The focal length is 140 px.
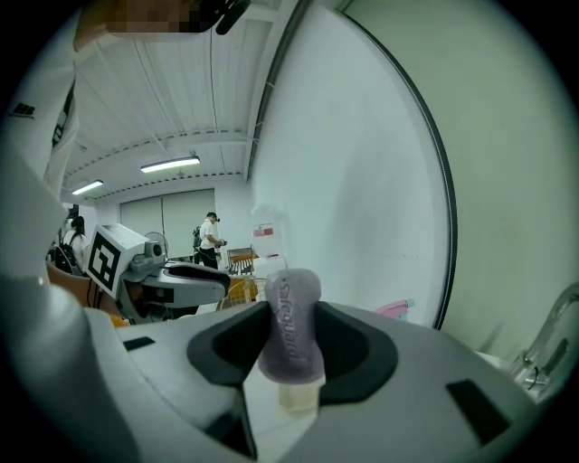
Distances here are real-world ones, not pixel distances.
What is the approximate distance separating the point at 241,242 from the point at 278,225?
3.01 m

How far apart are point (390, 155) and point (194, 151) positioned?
11.121 feet

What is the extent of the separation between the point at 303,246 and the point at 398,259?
611 mm

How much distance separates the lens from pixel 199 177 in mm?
3380

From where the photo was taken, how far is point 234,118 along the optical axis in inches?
67.36

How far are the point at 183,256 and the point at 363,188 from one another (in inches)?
183.14

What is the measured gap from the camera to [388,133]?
0.905 feet

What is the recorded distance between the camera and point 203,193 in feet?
11.60

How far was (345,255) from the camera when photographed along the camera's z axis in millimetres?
522

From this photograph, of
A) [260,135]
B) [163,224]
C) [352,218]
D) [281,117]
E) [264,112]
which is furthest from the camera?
[163,224]

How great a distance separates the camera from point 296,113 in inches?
29.48

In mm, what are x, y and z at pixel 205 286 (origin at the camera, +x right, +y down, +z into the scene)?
(-100, 61, 140)

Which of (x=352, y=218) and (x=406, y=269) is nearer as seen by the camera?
(x=406, y=269)

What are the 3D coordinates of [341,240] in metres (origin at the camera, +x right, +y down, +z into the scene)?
(0.207, 0.022, 0.537)

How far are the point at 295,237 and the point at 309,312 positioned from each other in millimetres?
898

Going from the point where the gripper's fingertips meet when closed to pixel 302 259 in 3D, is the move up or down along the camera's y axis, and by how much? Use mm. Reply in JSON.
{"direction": "down", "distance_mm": 114}

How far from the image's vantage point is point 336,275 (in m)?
0.58

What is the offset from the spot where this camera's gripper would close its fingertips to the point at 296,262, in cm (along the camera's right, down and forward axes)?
(5.0, 16.3, 93.0)

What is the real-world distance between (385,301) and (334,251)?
0.29 m

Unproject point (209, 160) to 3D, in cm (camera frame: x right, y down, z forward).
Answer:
(-195.3, -178.8, 276.5)

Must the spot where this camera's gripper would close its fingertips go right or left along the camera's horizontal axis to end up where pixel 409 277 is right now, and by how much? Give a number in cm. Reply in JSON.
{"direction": "right", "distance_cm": 31.5}

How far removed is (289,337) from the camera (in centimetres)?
9.4

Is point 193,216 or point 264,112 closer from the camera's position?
point 264,112

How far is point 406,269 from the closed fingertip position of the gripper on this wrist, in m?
0.36

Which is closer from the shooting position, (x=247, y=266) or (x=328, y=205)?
(x=328, y=205)

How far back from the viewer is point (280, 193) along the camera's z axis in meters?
1.23

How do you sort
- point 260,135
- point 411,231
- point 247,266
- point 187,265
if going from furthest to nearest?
point 247,266 > point 260,135 > point 411,231 > point 187,265
